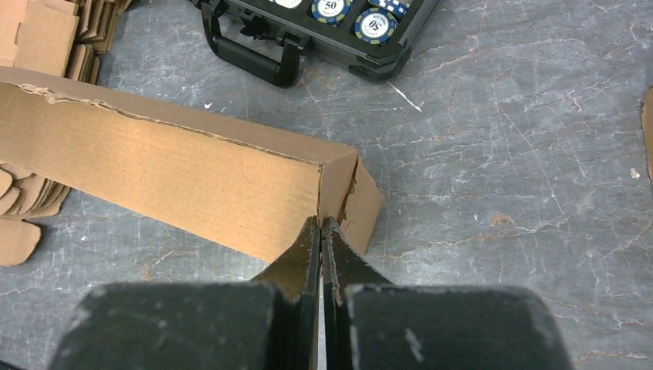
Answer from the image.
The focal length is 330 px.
Against the poker chip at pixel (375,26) as a reference, what is the depth of the cardboard at pixel (225,176) relative to the camera? Answer farther or closer. Answer: closer
In the wrist camera image, which vertical direction is the cardboard at pixel (225,176) from the poker chip? Reply with down or up. Answer: down
Along the camera's depth axis, is the black case at pixel (272,22) farther or closer than the cardboard at pixel (225,176)? Answer: farther
Left or right in the image: which way should the poker chip be moved to line up with the gripper? Answer: left
